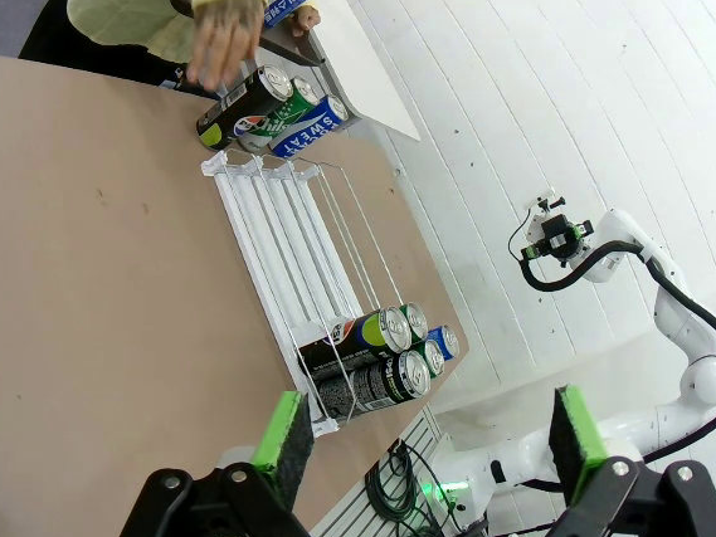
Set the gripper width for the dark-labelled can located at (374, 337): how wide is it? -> About 5.4 cm.
